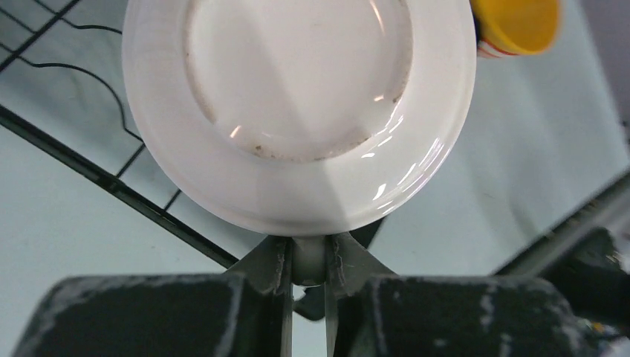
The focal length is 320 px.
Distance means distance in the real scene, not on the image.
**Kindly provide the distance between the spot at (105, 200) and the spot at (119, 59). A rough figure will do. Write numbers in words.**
ten centimetres

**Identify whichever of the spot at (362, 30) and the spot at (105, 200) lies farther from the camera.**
the spot at (105, 200)

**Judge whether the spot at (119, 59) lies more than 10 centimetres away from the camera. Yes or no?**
yes

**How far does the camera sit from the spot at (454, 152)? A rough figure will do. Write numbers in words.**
thirty-five centimetres

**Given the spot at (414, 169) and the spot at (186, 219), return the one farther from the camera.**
the spot at (186, 219)

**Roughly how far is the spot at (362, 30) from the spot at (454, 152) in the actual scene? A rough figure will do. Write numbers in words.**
thirty centimetres

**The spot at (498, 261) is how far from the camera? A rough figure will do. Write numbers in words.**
thirty-six centimetres

